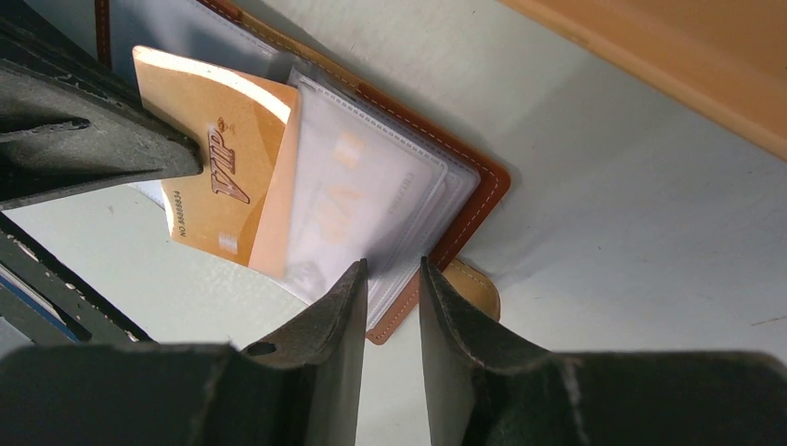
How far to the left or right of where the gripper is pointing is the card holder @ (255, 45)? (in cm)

For the card holder @ (255, 45): 4.3 centimetres left.

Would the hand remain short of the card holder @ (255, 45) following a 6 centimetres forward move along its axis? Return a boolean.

False

